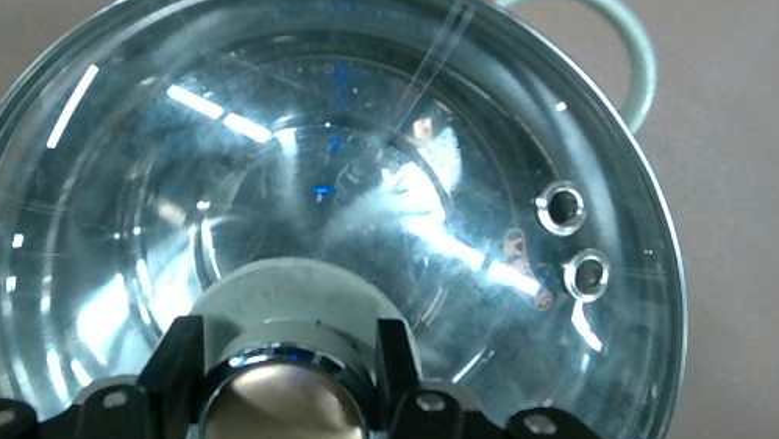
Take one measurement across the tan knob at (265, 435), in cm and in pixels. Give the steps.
Physical span ~ 3.9 cm
Edge pixels: (202, 435), (366, 435)
Span in the image = 366 - 202 = 164 px
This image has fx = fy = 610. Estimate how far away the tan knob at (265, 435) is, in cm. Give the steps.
Distance from the camera = focal length * physical span / span in the image = 610 * 3.9 / 164 = 14.5 cm
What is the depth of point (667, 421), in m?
0.204
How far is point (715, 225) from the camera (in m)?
0.339
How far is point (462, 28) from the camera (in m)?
0.201
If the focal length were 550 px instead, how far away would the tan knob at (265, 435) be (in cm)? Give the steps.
Distance from the camera = focal length * physical span / span in the image = 550 * 3.9 / 164 = 13.1 cm
